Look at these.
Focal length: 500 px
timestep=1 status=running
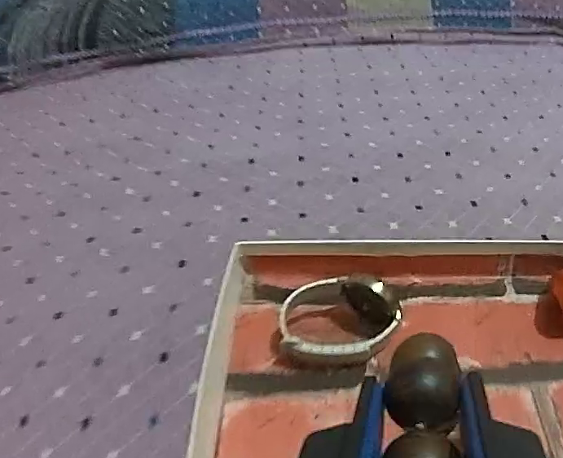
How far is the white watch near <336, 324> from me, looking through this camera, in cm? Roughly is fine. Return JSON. {"result_cm": 35}
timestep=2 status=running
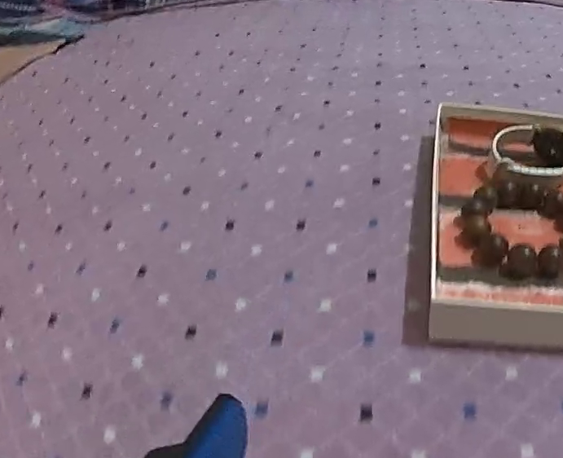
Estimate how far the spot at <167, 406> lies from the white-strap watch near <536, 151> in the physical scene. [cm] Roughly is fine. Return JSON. {"result_cm": 35}
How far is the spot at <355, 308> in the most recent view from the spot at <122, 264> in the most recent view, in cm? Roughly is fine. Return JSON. {"result_cm": 18}
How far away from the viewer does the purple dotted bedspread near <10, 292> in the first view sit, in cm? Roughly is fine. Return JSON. {"result_cm": 43}
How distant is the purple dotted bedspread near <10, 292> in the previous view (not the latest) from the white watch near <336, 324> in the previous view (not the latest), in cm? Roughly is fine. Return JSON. {"result_cm": 31}
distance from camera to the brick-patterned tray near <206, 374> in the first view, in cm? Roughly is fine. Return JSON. {"result_cm": 29}
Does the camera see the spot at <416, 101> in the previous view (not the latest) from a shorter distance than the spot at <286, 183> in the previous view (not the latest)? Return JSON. {"result": false}
